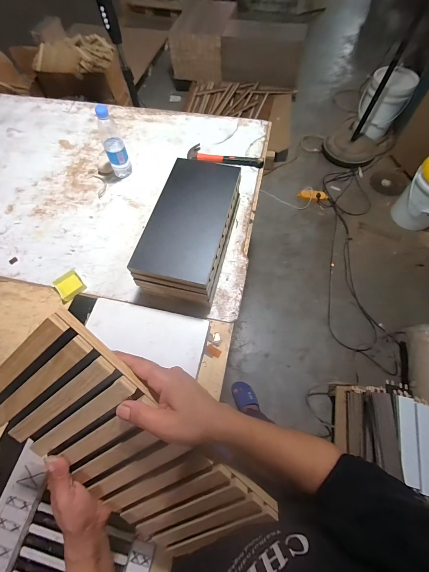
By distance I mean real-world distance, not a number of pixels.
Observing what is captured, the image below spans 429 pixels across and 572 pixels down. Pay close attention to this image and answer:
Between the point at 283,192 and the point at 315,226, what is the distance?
31.0cm

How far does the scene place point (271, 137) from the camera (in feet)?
6.57

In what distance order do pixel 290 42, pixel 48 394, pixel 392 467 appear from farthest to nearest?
pixel 290 42 > pixel 392 467 > pixel 48 394

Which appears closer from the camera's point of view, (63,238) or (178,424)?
(178,424)

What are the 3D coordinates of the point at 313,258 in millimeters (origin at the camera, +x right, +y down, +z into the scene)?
(620, -170, 1554)

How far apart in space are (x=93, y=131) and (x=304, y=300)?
1.32 metres

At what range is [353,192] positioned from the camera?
174.3cm

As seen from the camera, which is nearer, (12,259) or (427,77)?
(12,259)

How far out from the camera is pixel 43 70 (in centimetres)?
153.8

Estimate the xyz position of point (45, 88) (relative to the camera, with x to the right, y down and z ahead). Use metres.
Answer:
(-1.099, -1.281, 1.613)

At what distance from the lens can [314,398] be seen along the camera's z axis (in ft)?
4.01

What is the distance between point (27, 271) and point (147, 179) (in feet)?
1.51

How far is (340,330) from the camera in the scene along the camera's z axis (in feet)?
4.61

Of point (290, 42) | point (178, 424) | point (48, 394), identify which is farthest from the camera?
point (290, 42)

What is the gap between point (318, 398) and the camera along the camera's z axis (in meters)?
1.22

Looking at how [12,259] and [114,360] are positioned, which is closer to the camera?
[114,360]

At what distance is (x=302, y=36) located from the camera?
5.965ft

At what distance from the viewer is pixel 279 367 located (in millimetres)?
1294

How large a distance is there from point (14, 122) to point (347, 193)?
1887mm

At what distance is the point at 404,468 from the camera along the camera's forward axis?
2.699ft

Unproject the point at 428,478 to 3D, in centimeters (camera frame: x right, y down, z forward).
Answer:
(69.1, 62.3, 80.3)

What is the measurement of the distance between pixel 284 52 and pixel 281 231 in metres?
1.44

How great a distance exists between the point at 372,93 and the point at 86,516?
7.978ft
